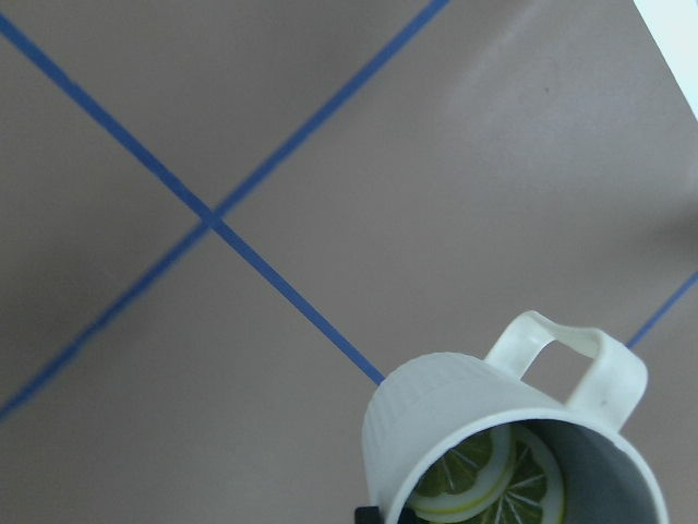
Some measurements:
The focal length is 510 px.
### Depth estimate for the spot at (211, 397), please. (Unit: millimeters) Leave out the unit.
417

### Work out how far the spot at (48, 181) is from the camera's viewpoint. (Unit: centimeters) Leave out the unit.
35.1

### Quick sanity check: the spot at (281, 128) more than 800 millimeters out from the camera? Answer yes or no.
No.

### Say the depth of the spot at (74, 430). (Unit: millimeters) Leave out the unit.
391

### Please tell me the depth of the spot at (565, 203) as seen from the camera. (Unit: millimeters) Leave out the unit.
477

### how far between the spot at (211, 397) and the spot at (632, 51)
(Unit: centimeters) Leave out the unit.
48.3

